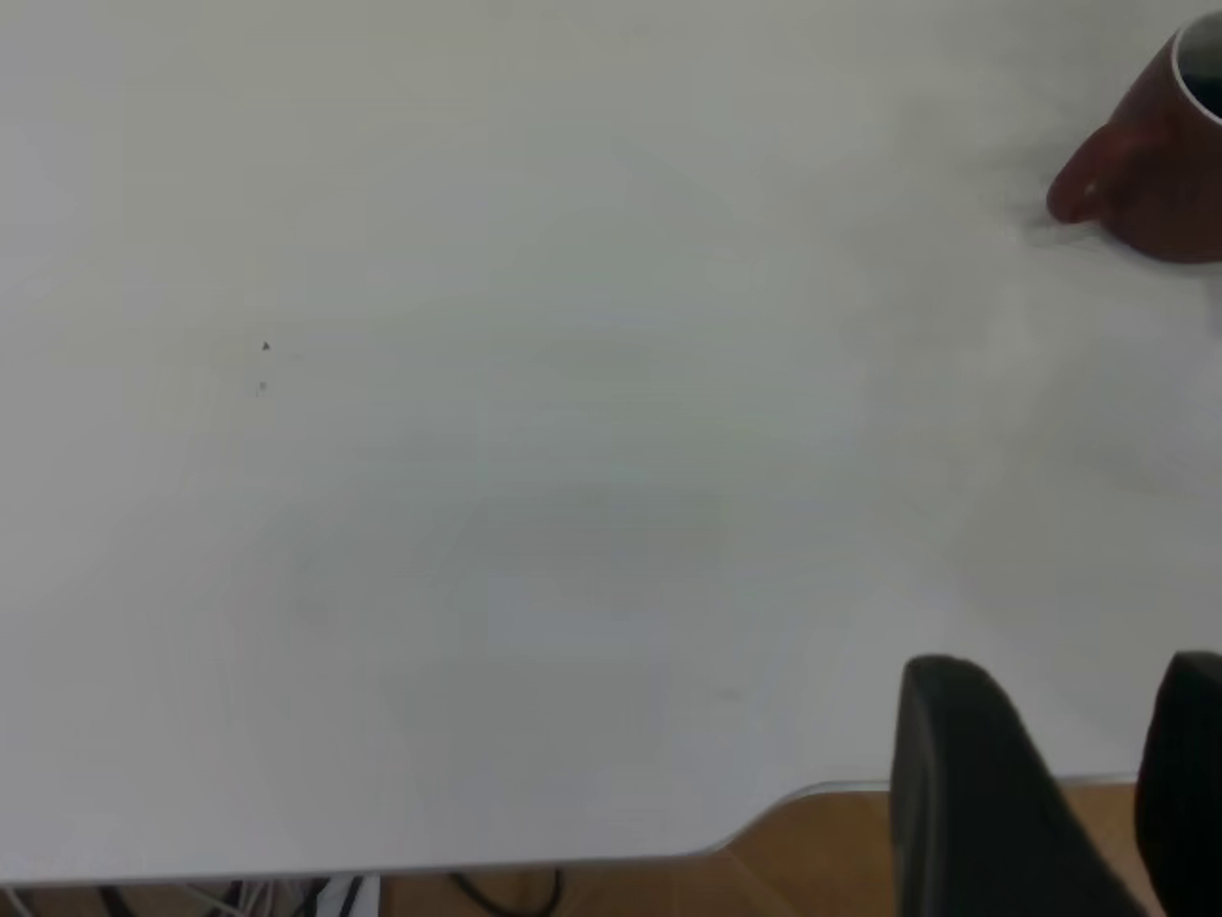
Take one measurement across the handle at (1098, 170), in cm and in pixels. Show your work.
Real size: about 5.6 cm
Opposite edges: (1056, 218), (1139, 126)
Apparent size = sqrt((1139 - 1056)^2 + (218 - 126)^2) = 124 px
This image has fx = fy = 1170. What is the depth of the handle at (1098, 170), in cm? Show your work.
Depth = focal length * real size / apparent size = 1170 * 5.6 / 124 = 52.8 cm
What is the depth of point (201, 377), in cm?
54.4
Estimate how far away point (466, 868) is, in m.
0.46
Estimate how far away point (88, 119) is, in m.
0.61
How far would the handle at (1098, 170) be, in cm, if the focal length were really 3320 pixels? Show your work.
Depth = focal length * real size / apparent size = 3320 * 5.6 / 124 = 149.9 cm
